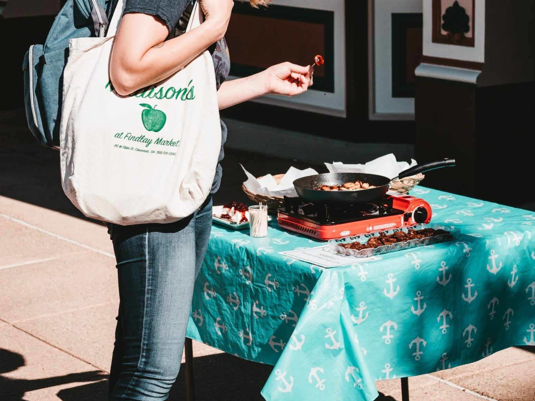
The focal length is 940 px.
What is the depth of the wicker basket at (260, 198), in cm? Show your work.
Endpoints: (242, 183), (277, 211)
Actual span ~ 15.6 cm
Apparent span = sqrt((277 - 242)**2 + (211 - 183)**2) = 45 px
Depth = focal length * actual span / apparent span = 940 * 15.6 / 45 = 325.9 cm
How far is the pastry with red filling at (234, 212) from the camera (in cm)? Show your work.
Endpoints: (219, 217), (247, 217)
Actual span ~ 9.4 cm
Apparent span = 247 - 219 = 28 px
Depth = focal length * actual span / apparent span = 940 * 9.4 / 28 = 315.6 cm
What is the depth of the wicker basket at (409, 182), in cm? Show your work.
Endpoints: (389, 187), (423, 179)
Actual span ~ 12.6 cm
Apparent span = sqrt((423 - 389)**2 + (187 - 179)**2) = 35 px
Depth = focal length * actual span / apparent span = 940 * 12.6 / 35 = 338.4 cm
